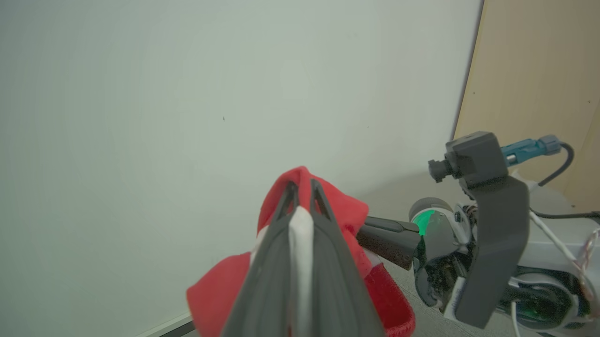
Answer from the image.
Query: Which is further into the scene, the surface at 416,130 or the surface at 214,250?
Result: surface at 416,130
Query: Quick one: depth of the surface at 120,30? Use inches. Just the number.
Result: 15
Query: Depth of the surface at 62,128 from the viewer? Use inches. Just the number.
Result: 14
Query: Pick the nearer of the surface at 66,65 and the surface at 138,268.
Result: surface at 66,65
